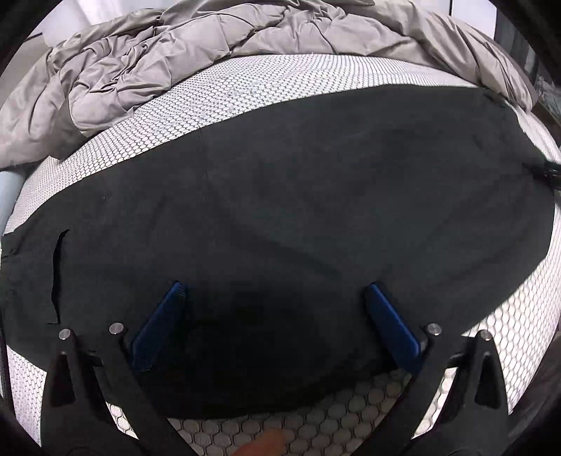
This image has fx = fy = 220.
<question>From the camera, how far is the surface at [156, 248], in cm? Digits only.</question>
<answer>12.7</answer>
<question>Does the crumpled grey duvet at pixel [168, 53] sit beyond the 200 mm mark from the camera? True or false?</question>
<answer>true</answer>
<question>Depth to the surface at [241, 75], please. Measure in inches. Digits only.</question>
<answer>10.6</answer>
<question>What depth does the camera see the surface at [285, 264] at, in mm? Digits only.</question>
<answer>117</answer>
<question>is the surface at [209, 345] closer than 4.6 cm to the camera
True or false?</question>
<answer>false</answer>
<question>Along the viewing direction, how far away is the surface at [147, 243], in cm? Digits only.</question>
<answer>12.9</answer>
